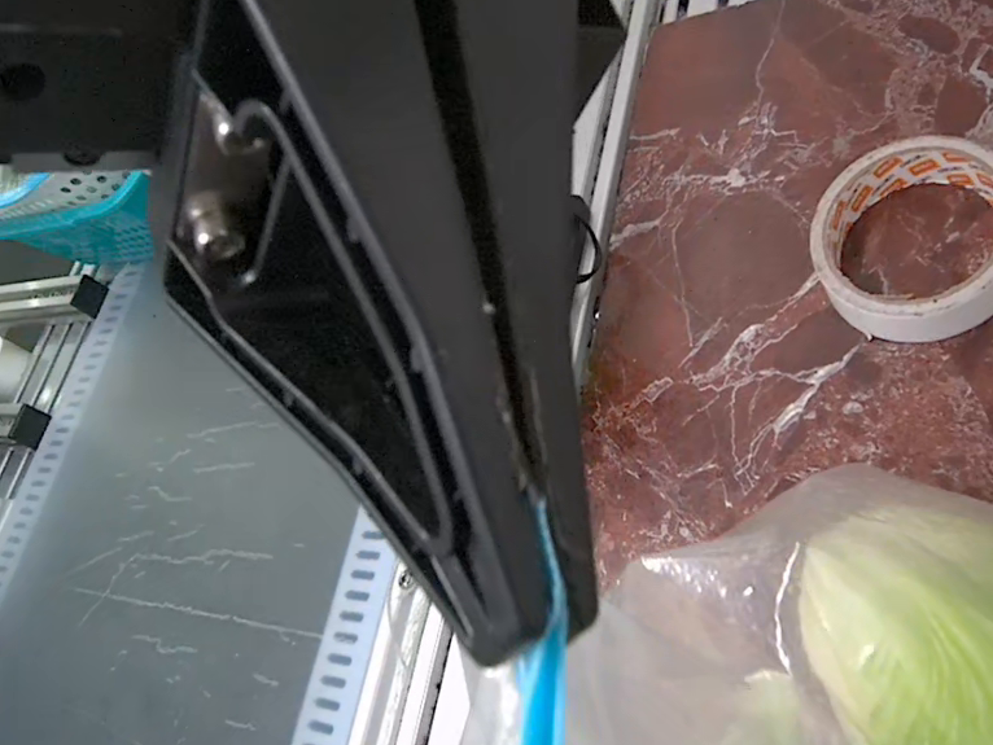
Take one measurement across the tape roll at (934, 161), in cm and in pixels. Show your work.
Real span ≈ 9.6 cm
Edges: (920, 137), (920, 341)
Span in the image = 341 − 137 = 204 px
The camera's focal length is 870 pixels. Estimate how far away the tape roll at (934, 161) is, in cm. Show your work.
Distance from the camera = focal length × real span / span in the image = 870 × 9.6 / 204 = 40.9 cm
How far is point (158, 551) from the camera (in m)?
0.60
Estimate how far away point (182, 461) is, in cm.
63.0
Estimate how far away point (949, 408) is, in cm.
38.2
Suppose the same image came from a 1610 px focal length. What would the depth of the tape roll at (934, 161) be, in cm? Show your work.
Distance from the camera = focal length × real span / span in the image = 1610 × 9.6 / 204 = 75.8 cm
